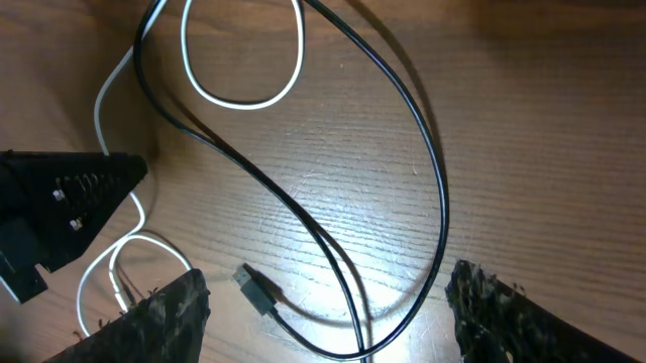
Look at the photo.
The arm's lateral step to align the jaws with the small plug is five centimetres left.
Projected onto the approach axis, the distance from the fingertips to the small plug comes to twelve centimetres.
